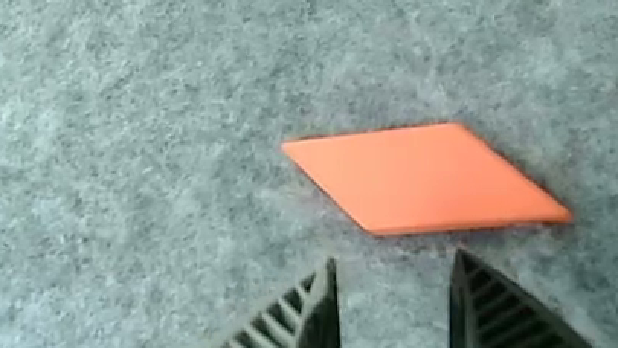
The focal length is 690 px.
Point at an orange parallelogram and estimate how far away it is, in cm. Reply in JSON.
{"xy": [424, 179], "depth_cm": 15.7}
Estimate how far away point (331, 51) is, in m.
0.18
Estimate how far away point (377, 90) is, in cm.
17.4
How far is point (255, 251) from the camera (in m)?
0.17
